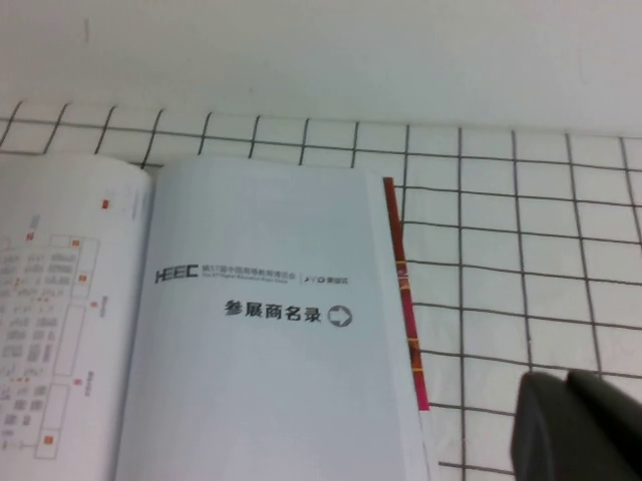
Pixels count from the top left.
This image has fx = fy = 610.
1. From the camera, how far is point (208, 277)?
Point (208, 277) sits about 48.5 cm away.
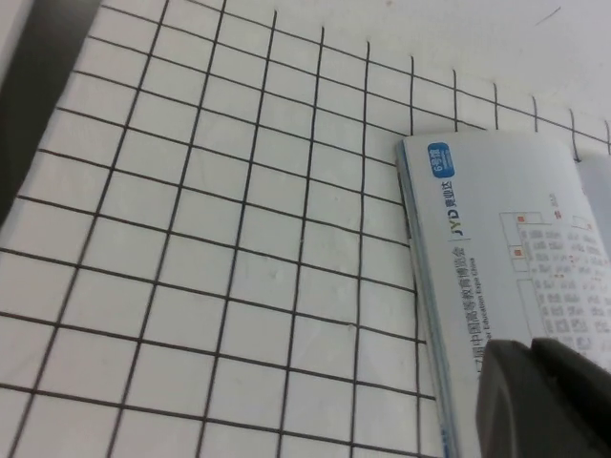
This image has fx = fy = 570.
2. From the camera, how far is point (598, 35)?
Point (598, 35) sits about 57.3 cm away.
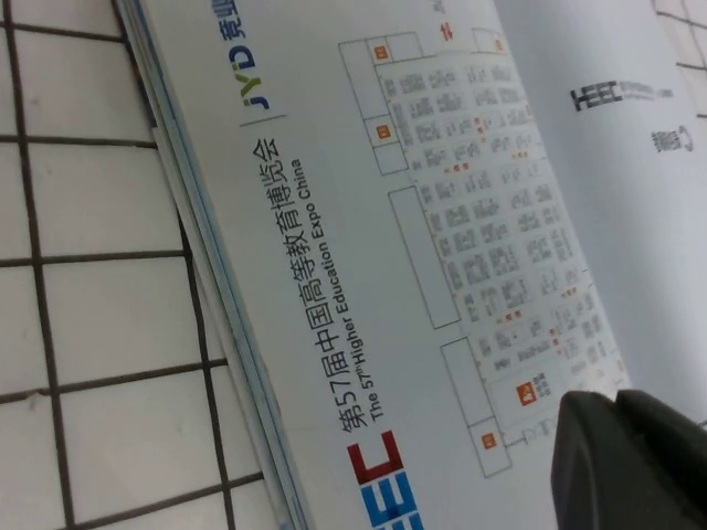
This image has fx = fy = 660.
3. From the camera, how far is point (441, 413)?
Point (441, 413) sits about 24.2 cm away.
